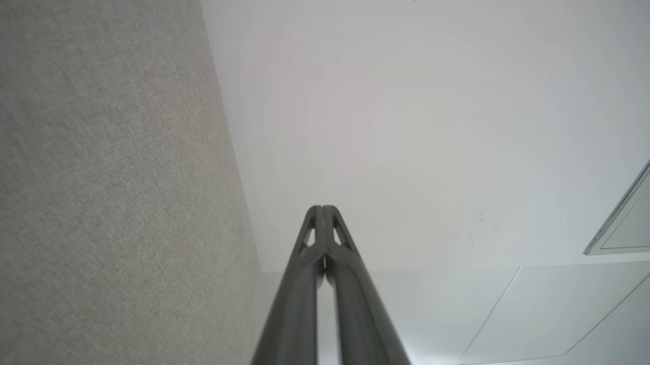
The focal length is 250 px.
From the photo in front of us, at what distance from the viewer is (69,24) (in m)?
0.138

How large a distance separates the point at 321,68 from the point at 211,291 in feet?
1.337

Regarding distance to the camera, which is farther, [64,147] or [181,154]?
[181,154]

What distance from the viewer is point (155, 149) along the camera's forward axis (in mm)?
210

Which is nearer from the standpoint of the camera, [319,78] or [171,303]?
[171,303]

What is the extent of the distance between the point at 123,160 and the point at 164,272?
105 mm

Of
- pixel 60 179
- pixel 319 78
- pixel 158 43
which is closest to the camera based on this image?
pixel 60 179

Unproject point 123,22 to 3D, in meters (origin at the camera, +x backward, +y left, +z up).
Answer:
(-0.179, 0.149, 0.113)

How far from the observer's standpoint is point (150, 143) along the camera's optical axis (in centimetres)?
20.4

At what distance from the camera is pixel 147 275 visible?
196 mm

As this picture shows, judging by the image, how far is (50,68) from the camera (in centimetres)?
12.8

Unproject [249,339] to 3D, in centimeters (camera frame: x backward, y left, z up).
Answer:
(-43.4, 13.3, -29.3)

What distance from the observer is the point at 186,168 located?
0.254 metres

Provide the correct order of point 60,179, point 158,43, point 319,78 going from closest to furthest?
point 60,179, point 158,43, point 319,78

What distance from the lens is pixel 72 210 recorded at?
0.140 meters

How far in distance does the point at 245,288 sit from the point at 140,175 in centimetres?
29.5

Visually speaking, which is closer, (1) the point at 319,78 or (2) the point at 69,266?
(2) the point at 69,266

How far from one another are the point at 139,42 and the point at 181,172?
115 millimetres

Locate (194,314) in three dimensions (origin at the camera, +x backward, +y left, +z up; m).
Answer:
(-0.260, 0.138, -0.149)

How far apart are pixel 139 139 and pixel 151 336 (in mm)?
161

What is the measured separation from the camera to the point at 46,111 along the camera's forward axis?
12.6 cm

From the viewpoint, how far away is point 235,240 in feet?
1.259
